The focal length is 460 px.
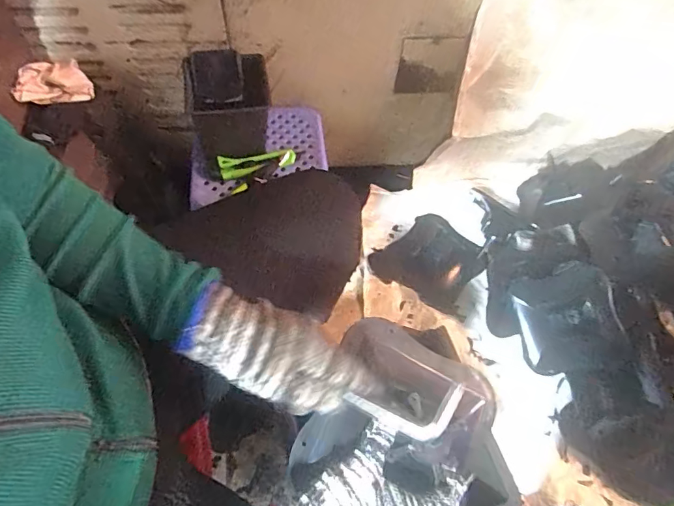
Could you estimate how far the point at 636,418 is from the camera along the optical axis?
0.797 meters

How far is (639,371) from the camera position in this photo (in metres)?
0.811

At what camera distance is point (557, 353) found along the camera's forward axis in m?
0.880

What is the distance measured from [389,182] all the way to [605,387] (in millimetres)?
607

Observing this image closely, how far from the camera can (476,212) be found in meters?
1.089

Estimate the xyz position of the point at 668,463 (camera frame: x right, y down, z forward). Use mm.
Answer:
(545, 346, 759)

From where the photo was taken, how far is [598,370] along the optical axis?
844 millimetres

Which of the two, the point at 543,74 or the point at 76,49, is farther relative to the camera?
the point at 543,74

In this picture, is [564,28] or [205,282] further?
[564,28]

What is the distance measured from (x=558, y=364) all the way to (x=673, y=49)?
27.73 inches

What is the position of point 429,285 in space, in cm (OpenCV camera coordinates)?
(19.1, 6.7, 95.9)

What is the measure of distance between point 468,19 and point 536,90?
0.232 meters

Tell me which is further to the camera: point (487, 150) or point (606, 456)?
point (487, 150)

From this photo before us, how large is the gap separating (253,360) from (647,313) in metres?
0.756

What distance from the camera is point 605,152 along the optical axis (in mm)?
1048

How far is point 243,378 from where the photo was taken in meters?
0.368

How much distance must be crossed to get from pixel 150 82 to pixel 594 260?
882mm

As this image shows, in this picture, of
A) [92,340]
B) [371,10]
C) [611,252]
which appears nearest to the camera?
[92,340]

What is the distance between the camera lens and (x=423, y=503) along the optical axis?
38.0 centimetres

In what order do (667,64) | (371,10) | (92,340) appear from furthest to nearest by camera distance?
1. (667,64)
2. (371,10)
3. (92,340)

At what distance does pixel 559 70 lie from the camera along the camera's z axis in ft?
3.049

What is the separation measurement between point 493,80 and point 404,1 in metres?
0.268

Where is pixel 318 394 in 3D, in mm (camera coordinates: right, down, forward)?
(-15, 117, 382)
